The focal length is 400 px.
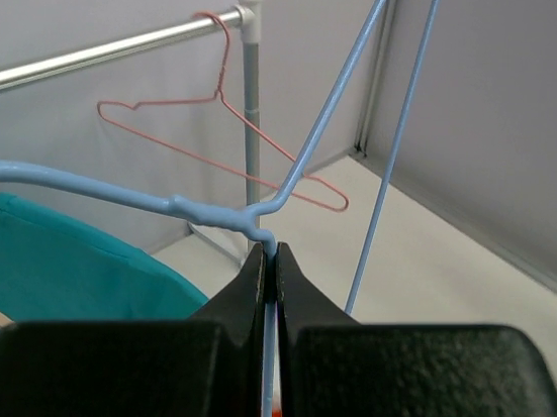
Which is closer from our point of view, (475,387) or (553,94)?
(475,387)

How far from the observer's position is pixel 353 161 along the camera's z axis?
3.656 feet

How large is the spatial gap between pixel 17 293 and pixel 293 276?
0.423 metres

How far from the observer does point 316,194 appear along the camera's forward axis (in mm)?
1007

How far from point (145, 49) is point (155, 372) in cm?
41.2

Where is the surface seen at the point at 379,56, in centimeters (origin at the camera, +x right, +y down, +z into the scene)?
(25.7, -38.9, 99.8)

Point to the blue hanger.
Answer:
(100, 185)

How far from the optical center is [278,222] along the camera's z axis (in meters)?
0.927

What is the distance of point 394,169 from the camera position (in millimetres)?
1118

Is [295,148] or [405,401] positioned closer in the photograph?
[405,401]

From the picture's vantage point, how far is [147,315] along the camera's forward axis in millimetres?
381

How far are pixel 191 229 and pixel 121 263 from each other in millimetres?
560

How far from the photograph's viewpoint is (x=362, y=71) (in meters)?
1.004

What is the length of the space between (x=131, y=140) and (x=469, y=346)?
706 mm

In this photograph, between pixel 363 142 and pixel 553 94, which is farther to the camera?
pixel 363 142

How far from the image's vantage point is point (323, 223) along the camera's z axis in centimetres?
93.0

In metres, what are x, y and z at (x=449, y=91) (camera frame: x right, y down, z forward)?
(0.393, -0.270, 0.904)

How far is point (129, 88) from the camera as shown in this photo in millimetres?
617
